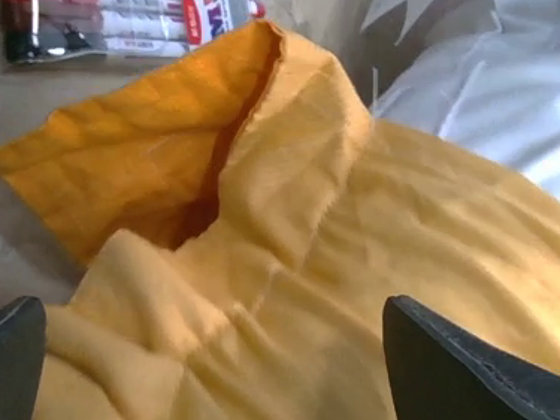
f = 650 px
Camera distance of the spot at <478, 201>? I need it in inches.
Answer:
about 7.0 inches
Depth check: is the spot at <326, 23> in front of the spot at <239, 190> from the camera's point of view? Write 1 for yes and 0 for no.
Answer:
0
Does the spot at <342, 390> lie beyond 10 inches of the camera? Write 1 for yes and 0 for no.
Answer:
0
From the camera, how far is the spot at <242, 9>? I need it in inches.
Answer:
about 12.7 inches
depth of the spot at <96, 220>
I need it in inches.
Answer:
about 8.6 inches
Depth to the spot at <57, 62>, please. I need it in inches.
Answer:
about 10.6 inches
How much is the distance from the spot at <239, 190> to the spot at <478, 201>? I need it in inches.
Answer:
about 2.6 inches
